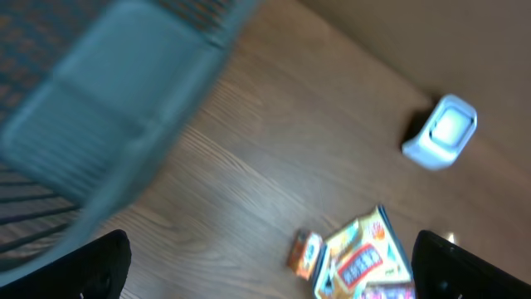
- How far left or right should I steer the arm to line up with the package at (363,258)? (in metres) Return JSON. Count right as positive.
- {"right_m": 0.171}
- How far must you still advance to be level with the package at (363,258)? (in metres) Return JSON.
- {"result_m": 0.272}
